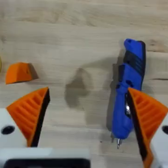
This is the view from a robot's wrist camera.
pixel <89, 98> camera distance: 0.39 meters
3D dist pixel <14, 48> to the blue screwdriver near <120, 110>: 0.27 meters
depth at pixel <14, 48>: 0.38 meters
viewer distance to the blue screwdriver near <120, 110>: 0.35 meters
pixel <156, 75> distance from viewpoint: 0.38 meters
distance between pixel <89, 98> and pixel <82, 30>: 0.15 meters
